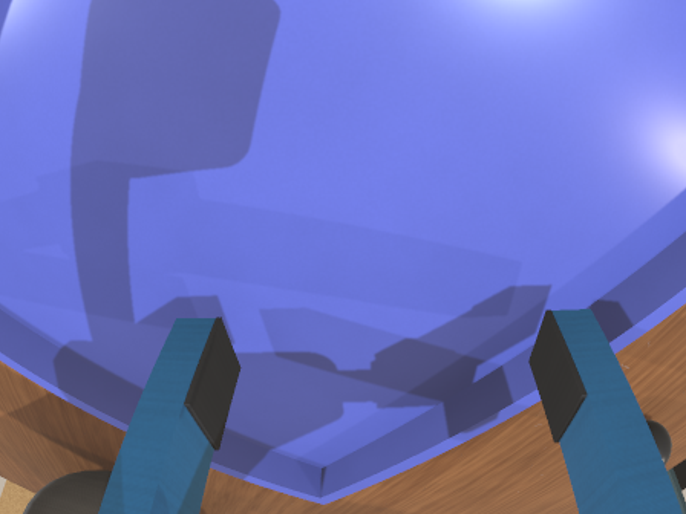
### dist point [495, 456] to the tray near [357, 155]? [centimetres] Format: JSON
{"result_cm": 16.3}

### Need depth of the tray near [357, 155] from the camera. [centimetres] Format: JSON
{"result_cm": 8.3}

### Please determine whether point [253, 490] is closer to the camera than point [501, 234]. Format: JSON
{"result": false}

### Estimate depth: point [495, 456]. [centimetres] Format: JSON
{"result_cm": 17.0}

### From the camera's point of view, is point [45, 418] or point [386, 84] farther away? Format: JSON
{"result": "point [45, 418]"}

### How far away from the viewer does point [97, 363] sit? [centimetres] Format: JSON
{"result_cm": 13.1}

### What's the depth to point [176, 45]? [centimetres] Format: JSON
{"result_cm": 7.0}

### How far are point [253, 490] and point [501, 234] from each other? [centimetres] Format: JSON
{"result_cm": 20.0}

